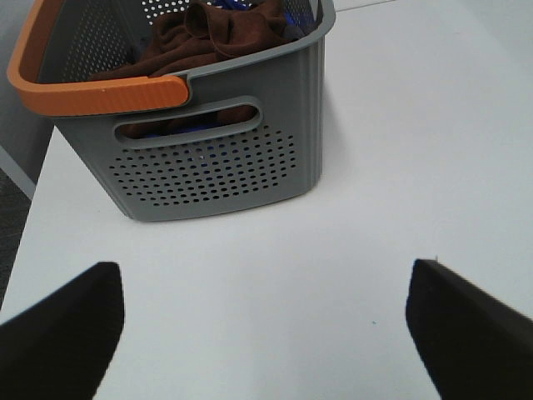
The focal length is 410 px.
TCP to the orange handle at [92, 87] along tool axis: 0.201m.
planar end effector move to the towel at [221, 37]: Left: 0.040m and up: 0.060m.
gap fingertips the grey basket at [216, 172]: 0.272m.
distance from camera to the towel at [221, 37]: 0.439m.
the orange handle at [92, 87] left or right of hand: Left.
